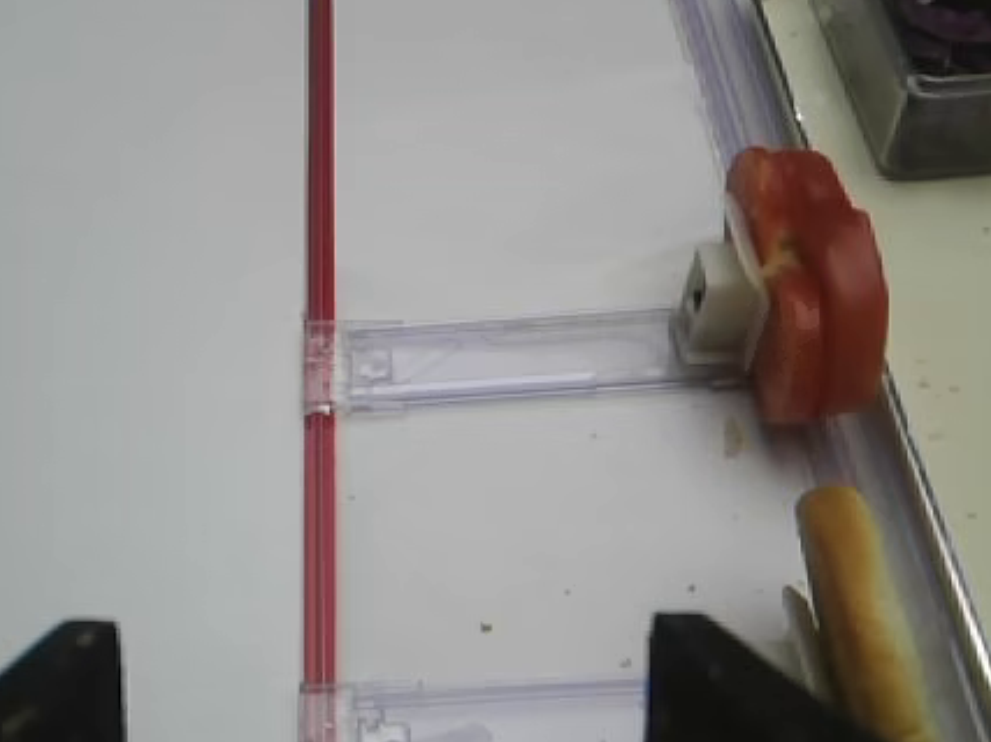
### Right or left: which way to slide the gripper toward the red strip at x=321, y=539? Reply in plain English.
Left!

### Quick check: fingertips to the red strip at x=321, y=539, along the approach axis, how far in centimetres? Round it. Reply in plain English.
Something like 23 cm.

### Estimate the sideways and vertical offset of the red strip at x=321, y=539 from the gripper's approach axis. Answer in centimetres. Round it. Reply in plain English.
The gripper should go 2 cm left and 10 cm down.

